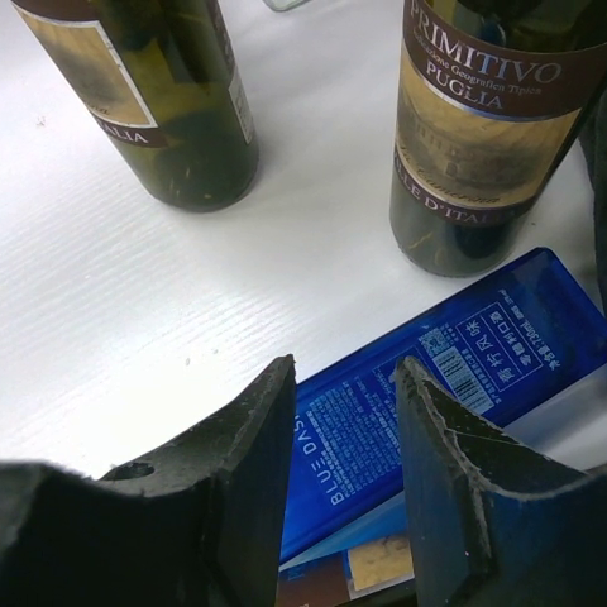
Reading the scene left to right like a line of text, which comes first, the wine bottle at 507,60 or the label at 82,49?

the label

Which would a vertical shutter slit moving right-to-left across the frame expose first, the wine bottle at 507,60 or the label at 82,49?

the wine bottle

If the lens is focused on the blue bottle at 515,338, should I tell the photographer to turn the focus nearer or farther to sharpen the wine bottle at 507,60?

nearer

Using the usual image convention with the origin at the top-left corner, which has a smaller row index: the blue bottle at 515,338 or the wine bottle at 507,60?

the wine bottle

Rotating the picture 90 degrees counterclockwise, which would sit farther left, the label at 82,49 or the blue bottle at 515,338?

the label

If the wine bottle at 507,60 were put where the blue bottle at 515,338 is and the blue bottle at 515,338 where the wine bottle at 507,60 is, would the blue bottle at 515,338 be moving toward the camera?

yes

